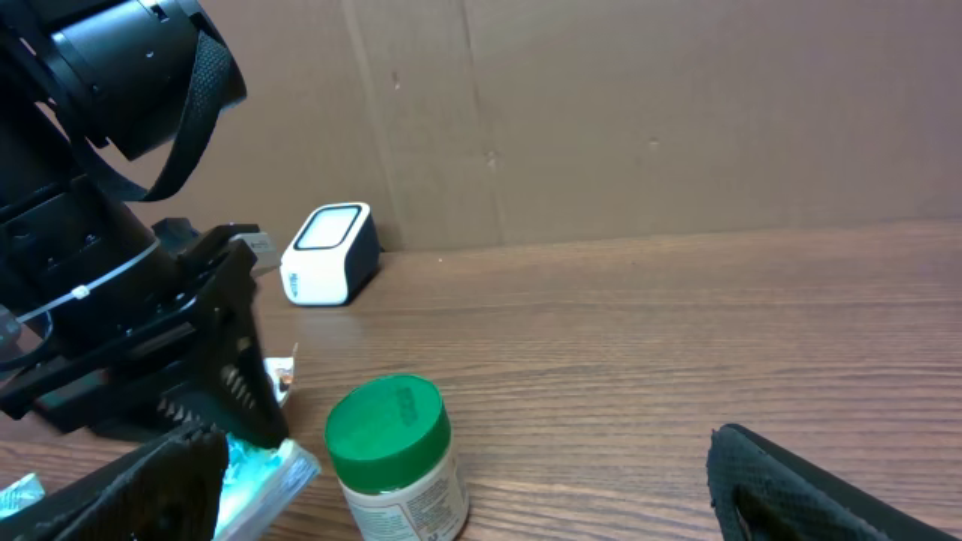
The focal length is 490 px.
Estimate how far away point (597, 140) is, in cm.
57.2
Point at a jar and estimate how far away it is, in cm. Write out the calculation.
Position in the image: (388, 441)
Edges: (340, 478), (455, 449)
Span in the image = √((455 − 340)² + (478 − 449)²) = 119 px
Actual span ≈ 6.1 cm
Distance = focal length × actual span / span in the image = 490 × 6.1 / 119 = 25.1 cm
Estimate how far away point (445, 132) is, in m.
0.614
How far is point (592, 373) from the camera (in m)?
0.393
